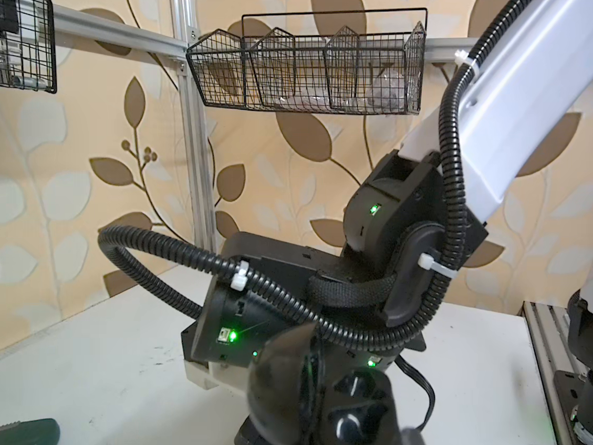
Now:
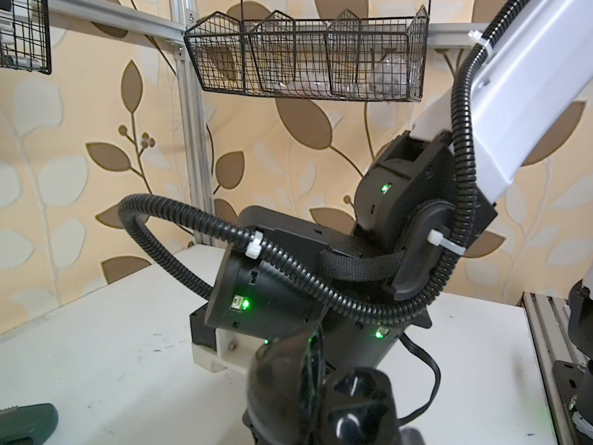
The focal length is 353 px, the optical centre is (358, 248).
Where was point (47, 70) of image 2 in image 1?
[53, 89]
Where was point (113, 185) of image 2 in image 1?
[115, 199]
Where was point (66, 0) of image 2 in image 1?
[71, 21]
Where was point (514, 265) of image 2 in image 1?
[514, 274]
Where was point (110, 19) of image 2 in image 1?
[113, 38]
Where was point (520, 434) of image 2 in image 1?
out of view
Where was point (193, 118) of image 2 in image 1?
[194, 133]
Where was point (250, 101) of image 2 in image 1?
[251, 115]
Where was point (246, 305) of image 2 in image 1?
moved
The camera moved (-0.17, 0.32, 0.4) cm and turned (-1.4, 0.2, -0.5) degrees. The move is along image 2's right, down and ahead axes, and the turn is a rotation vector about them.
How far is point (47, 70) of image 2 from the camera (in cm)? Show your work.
Match in image 1: (53, 89)
Lens distortion: small, but non-square pixels can throw off triangulation
Estimated depth: about 37.7 cm
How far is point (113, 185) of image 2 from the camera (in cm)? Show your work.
Match in image 1: (115, 199)
Lens distortion: small
With the camera's turn undone = (115, 199) rotated by (1.4, -0.2, 0.5) degrees = (113, 188)
Parallax in y = 188 - 185 = 3 px, too small to triangulate
Estimated depth: about 63.6 cm
